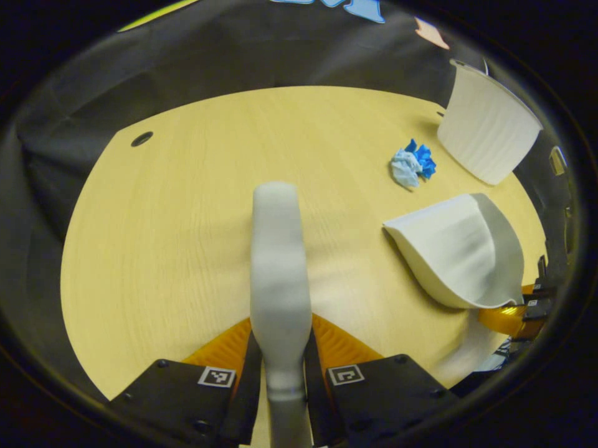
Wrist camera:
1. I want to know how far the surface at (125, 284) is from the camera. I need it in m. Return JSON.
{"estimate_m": 0.151}
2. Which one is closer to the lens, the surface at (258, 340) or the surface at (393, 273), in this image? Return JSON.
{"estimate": "surface at (258, 340)"}
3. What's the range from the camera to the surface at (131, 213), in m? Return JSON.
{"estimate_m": 0.197}
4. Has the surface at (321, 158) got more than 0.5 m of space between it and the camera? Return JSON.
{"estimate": false}
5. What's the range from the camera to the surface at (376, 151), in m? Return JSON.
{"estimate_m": 0.284}
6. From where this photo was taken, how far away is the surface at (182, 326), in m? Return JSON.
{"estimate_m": 0.141}
